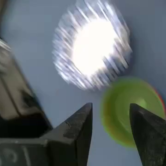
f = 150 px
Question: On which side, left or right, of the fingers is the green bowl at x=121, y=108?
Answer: right

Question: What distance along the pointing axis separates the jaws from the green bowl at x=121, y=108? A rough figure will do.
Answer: About 7 in.

